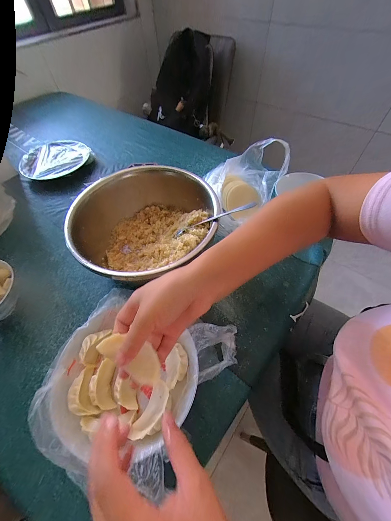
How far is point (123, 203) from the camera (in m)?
0.356
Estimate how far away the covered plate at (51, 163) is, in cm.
62.0
